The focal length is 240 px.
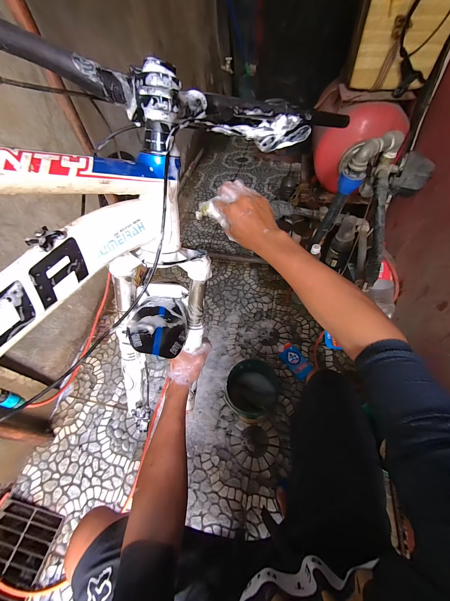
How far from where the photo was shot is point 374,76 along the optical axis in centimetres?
75.5

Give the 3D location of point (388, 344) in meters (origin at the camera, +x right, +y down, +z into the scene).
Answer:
(0.208, 0.056, 0.302)

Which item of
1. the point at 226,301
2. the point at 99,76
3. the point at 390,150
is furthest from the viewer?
the point at 226,301

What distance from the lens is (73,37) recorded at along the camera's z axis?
848 millimetres

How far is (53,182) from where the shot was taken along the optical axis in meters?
0.21

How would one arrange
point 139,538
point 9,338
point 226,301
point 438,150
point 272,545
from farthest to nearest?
point 226,301 → point 438,150 → point 272,545 → point 139,538 → point 9,338

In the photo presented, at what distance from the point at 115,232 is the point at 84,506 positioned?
907 mm

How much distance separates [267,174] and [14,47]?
5.780 feet

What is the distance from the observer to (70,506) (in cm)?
73.6

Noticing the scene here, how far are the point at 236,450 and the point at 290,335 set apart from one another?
47.7 cm

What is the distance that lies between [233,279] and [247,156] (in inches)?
53.92

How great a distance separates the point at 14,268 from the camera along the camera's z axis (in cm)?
22.3

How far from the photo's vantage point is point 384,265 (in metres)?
0.84

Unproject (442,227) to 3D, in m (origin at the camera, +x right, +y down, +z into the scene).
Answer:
(0.589, -0.198, 0.643)

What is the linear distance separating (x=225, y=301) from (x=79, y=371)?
68.9 centimetres

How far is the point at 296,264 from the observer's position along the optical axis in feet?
1.27

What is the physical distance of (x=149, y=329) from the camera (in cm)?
37.2

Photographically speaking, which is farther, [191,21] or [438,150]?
[191,21]

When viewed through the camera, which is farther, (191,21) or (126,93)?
(191,21)

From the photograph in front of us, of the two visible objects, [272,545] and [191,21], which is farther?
[191,21]

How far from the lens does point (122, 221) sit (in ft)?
0.93

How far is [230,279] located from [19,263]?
1012 mm

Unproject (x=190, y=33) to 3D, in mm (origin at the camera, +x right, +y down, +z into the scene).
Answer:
(-227, -1734, 1545)
